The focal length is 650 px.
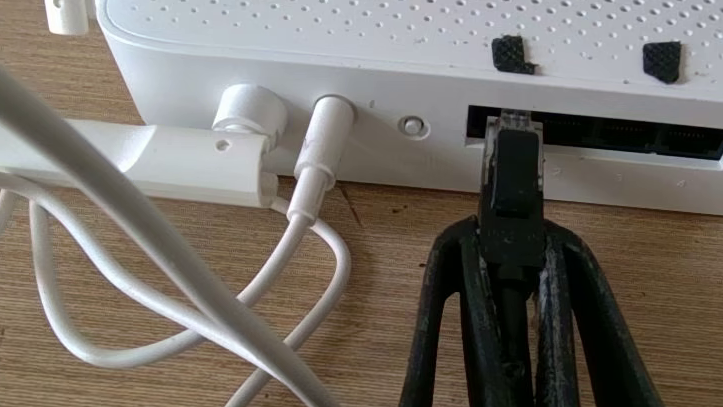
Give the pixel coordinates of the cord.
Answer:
[115, 359]

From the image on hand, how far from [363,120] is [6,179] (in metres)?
0.066

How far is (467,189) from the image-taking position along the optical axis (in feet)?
0.473

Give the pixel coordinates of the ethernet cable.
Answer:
(509, 185)

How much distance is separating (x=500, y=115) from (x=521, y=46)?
1.3 centimetres

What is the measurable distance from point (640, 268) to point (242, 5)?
0.096 m

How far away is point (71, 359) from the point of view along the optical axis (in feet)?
0.415

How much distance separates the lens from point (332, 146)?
12.5 cm

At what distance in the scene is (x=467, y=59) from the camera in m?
0.124

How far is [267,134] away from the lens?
13.0cm

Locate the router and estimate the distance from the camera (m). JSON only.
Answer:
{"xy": [573, 11], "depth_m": 0.132}

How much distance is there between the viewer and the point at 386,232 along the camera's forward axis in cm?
14.1

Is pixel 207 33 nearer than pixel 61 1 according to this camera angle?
Yes

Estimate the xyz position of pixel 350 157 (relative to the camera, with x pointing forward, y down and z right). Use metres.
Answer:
(0.142, -0.010, -0.002)

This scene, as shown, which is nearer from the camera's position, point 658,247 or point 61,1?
point 658,247

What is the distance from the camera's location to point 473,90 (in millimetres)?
124

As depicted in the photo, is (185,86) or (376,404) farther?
(185,86)

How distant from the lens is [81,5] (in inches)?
6.35

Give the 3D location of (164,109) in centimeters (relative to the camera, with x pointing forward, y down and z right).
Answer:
(14.3, -1.9, -4.0)

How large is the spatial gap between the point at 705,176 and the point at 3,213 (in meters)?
0.140
